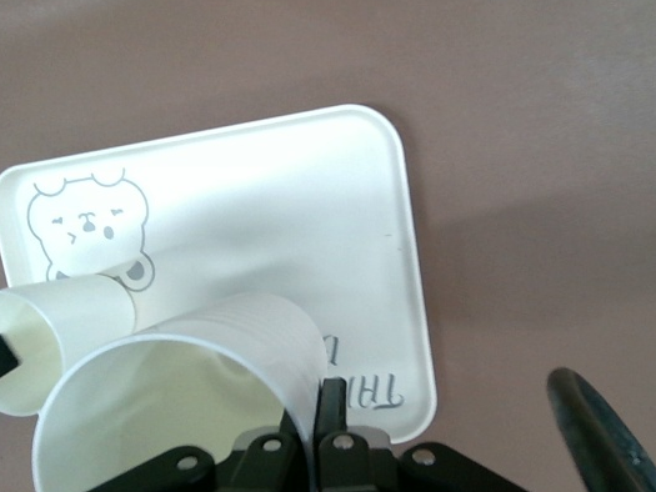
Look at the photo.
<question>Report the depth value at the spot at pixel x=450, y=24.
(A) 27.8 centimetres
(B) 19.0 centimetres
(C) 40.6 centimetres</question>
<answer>(A) 27.8 centimetres</answer>
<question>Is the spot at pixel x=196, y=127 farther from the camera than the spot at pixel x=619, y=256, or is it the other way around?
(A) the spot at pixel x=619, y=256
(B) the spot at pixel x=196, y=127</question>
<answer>(B) the spot at pixel x=196, y=127</answer>
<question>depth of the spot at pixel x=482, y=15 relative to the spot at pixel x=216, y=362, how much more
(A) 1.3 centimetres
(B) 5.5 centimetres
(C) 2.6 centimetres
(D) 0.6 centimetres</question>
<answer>(B) 5.5 centimetres</answer>
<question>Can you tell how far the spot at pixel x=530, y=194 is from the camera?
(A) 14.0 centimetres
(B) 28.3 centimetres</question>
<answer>(B) 28.3 centimetres</answer>
